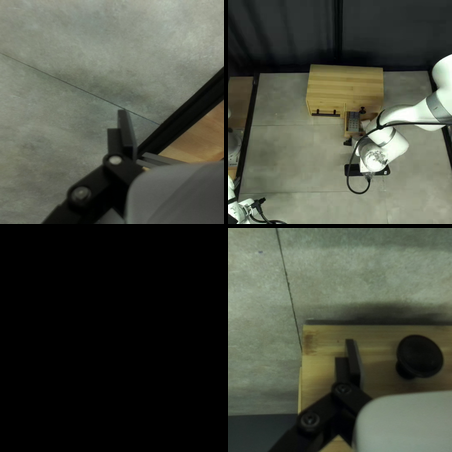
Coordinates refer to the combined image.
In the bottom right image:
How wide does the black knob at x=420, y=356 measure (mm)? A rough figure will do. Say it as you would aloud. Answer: thirty-three millimetres
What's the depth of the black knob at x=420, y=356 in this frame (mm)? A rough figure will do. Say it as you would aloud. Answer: one hundred fifty-five millimetres
